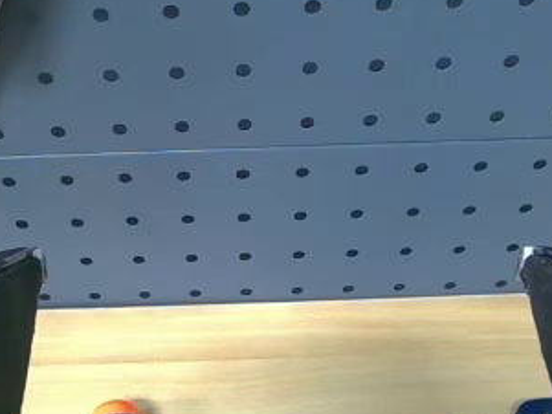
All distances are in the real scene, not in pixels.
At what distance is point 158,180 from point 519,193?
0.493 feet

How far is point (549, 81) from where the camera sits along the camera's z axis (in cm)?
27.1

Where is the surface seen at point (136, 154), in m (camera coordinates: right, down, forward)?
(-0.056, -0.021, 0.283)

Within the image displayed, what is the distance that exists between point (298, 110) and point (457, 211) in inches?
3.49

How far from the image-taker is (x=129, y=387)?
12.16 inches

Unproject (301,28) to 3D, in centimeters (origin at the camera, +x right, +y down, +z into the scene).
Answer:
(0.8, -6.1, 24.9)

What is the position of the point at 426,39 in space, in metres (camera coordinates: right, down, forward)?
(0.051, -0.058, 0.256)

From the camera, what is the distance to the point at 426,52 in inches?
10.21

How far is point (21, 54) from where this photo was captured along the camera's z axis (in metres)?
0.247

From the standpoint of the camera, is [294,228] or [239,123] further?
[294,228]

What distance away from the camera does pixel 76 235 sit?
311mm

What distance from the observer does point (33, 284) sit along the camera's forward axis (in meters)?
0.100

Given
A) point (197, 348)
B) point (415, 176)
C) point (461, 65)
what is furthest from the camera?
point (197, 348)

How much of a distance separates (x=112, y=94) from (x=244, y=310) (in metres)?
0.128

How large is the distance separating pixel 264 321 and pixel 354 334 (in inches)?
1.63

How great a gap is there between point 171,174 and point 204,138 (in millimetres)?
23

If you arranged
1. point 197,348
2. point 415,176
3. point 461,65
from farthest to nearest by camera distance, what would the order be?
point 197,348 > point 415,176 > point 461,65

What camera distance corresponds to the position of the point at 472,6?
0.814ft

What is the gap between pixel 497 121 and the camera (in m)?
0.283

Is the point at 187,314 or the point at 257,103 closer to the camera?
the point at 257,103

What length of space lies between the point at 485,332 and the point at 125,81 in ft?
0.637

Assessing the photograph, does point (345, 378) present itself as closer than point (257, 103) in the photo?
No

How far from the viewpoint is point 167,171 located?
29.0 centimetres
